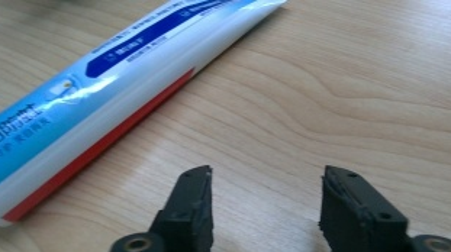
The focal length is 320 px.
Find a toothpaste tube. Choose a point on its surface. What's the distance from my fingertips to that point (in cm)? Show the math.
Where the fingertips would meet: pixel (265, 191), depth: about 11.2 cm
Toothpaste tube: pixel (2, 168), depth: about 12.0 cm
Ahead = object depth - fingertip depth = 12.0 - 11.2 = 0.8 cm
Right of the fingertips: about -10.0 cm
Down from the fingertips: about -0.8 cm
Straight-line distance = sqrt(ahead^2 + right^2 + down^2) = sqrt(0.8^2 + (-10.0)^2 + (-0.8)^2) = 10.1 cm
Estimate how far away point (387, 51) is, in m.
0.167
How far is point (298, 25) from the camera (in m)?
0.185
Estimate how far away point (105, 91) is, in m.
0.138
